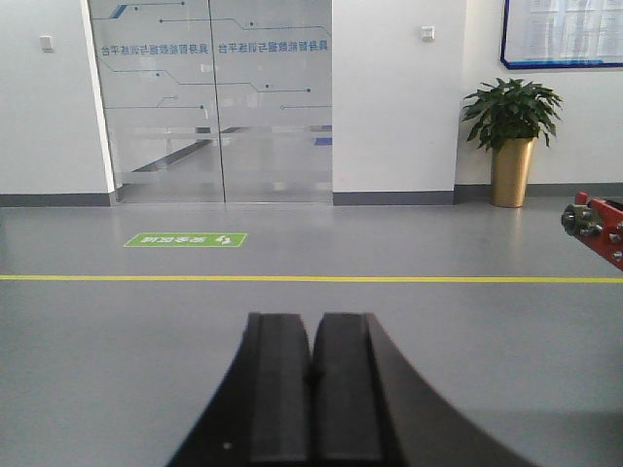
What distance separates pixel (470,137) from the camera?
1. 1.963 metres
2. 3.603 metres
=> 2. 3.603 metres
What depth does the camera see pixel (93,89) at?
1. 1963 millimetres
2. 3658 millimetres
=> 2. 3658 millimetres
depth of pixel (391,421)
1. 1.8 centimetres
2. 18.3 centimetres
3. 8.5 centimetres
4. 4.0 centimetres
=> 3. 8.5 centimetres
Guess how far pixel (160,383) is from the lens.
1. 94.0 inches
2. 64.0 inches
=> 2. 64.0 inches
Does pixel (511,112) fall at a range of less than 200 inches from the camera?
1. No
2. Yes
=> 2. Yes
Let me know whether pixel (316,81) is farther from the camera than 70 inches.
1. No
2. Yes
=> 2. Yes
